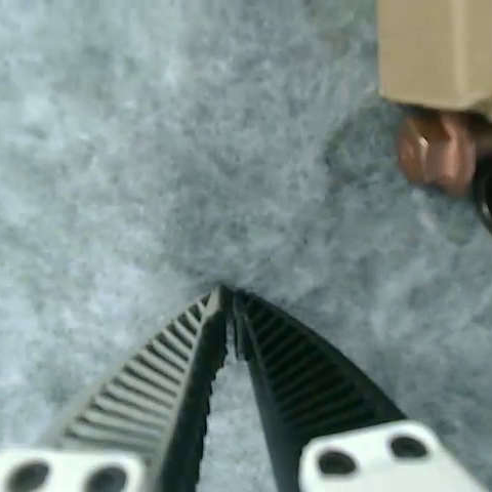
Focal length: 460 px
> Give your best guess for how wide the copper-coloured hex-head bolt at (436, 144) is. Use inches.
0.6
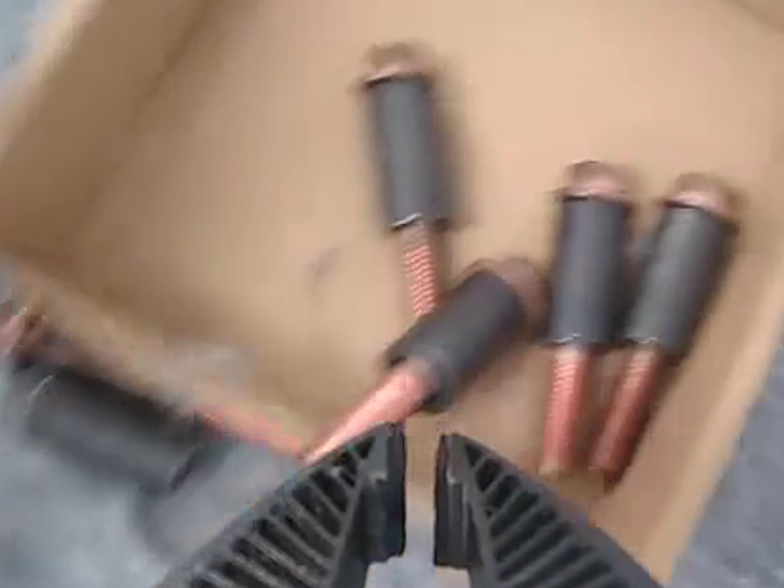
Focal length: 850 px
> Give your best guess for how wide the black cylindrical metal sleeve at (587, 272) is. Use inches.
0.7
